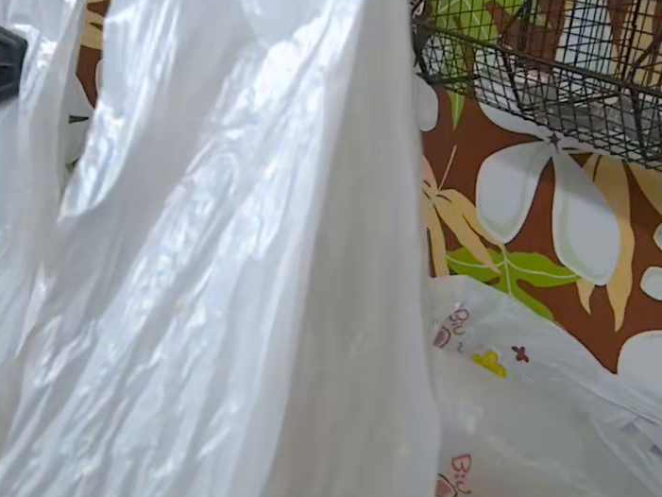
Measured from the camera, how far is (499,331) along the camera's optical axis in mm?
668

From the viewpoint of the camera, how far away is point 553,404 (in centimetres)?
46.8

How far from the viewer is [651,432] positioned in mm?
580

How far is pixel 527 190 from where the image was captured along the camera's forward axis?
0.71m

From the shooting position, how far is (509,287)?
29.97 inches

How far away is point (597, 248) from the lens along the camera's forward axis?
0.66 meters

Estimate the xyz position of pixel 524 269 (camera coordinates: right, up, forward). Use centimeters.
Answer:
(20.6, -2.0, 73.6)

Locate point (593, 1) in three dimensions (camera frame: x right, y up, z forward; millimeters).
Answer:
(231, 209, 605)

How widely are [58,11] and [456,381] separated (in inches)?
15.90

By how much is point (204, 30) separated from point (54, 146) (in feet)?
0.30

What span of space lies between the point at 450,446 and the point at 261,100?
408 millimetres

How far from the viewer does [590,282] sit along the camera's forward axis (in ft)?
2.20

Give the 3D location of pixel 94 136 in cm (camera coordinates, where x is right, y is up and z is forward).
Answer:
(-5.7, 2.5, 14.5)

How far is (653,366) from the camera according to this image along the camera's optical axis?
2.061ft

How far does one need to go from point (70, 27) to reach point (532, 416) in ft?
1.28

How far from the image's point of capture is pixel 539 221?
0.71m
